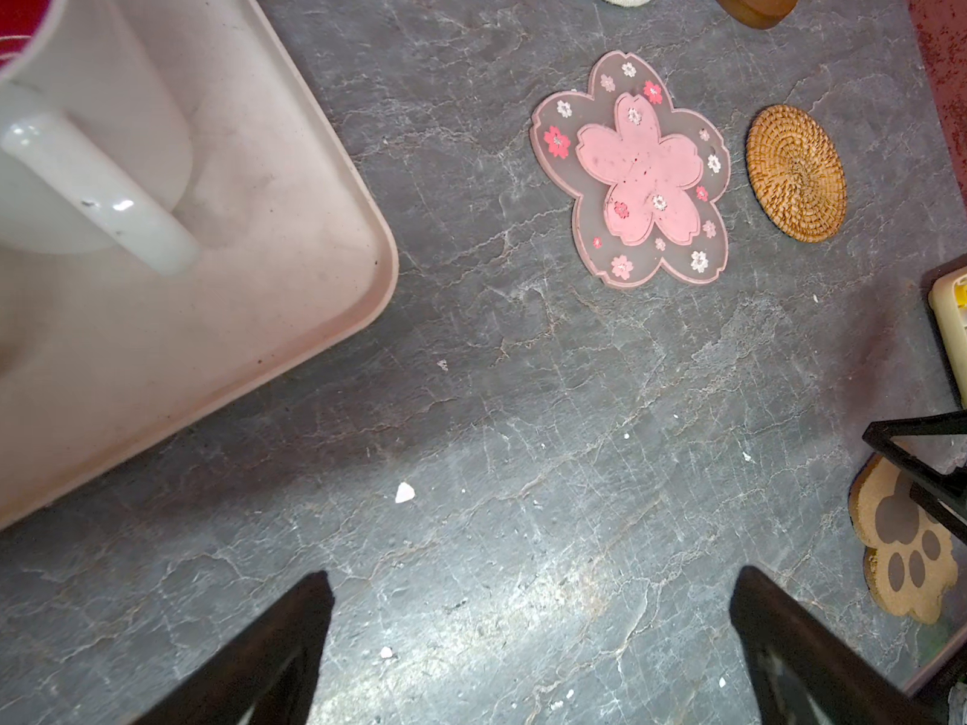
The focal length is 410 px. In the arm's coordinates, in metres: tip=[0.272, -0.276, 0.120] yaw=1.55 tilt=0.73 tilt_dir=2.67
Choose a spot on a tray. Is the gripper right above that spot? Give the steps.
Tray: at (103, 351)
Going straight down, the gripper lands at: (443, 514)
Error right in the picture ≈ -0.131 m
Error up in the picture ≈ 0.065 m
Picture right, in the arm's axes = (cos(yaw), sin(yaw)) = (cos(1.55), sin(1.55)) = (0.021, 1.000)
Picture up, in the arm's axes = (-sin(yaw), cos(yaw)) = (-1.000, 0.021)
Move = error right × picture right + error up × picture up = -0.131 × (0.021, 1.000) + 0.065 × (-1.000, 0.021) = (-0.068, -0.130) m
Target = tip + move = (0.272, -0.276) + (-0.068, -0.130) = (0.204, -0.406) m
Distance to move = √((-0.068)² + (-0.130)²) = 0.147 m
Lined up (within 0.02 m)? 0.147 ≥ 0.02, so no
